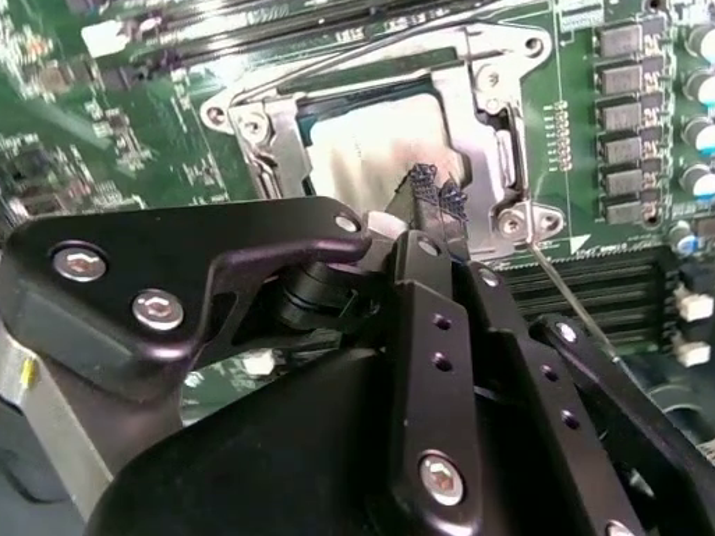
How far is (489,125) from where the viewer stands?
0.515 ft

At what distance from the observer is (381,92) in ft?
0.506

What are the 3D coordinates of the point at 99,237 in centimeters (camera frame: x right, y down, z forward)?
(-3.6, -0.4, 7.9)

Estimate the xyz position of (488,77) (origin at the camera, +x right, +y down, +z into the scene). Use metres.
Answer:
(0.036, -0.052, 0.147)

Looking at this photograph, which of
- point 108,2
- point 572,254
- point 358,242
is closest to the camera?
point 358,242

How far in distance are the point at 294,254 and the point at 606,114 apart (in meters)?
0.101

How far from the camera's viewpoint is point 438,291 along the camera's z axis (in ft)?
0.346

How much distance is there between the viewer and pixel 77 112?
0.172 meters

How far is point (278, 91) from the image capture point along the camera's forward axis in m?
0.159

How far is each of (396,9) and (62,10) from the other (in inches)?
3.72

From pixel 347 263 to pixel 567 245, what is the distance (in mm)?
99

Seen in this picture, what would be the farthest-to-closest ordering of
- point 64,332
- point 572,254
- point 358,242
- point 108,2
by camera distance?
point 572,254 → point 108,2 → point 358,242 → point 64,332

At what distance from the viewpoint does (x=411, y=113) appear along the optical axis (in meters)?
0.151

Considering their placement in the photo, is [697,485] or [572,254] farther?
[572,254]

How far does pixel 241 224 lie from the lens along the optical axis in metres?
0.097

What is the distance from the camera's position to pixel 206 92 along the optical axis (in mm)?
163

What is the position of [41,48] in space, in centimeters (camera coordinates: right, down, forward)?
(-9.2, -6.4, 16.1)

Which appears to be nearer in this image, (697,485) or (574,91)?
(697,485)

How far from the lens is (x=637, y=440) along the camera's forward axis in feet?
0.320

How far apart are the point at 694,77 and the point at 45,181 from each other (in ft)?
0.652

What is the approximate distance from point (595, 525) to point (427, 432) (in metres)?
0.022

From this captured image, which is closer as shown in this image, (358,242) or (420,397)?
(420,397)

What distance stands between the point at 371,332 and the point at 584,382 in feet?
0.140
